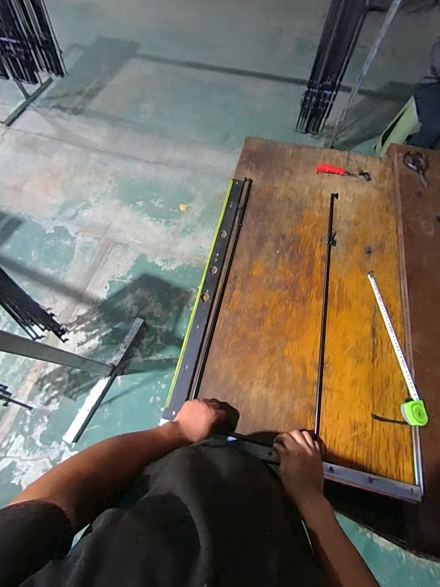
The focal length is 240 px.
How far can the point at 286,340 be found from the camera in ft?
2.374

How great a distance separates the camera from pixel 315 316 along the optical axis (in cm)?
75.1

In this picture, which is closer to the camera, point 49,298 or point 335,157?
point 335,157

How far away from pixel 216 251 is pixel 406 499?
81.3cm

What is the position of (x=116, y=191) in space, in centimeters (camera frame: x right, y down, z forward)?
(-83.4, -83.0, 195.4)

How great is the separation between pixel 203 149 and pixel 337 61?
1.118 metres

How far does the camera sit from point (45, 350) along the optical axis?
2.916ft

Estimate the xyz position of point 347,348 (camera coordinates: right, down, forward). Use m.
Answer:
(0.379, 0.163, 0.712)

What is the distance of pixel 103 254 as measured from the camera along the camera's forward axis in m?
1.709

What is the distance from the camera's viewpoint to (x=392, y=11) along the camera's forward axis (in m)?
1.313

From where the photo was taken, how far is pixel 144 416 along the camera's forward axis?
4.433 feet

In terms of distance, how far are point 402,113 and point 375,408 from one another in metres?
2.248

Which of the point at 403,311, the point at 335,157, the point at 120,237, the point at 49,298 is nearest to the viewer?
the point at 403,311

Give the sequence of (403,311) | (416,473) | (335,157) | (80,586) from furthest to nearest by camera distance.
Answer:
(335,157)
(403,311)
(416,473)
(80,586)

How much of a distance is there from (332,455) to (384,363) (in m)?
0.295

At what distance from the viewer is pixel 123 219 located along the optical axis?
1.838m

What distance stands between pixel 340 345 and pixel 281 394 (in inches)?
9.09

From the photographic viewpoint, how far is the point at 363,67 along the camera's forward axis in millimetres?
1577

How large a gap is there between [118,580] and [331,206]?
1.053 m

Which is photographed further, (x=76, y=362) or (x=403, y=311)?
(x=76, y=362)

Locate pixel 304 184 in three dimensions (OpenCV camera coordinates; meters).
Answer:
(0.345, -0.445, 0.971)

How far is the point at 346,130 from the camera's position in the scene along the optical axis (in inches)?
85.31

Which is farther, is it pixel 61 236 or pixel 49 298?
pixel 61 236
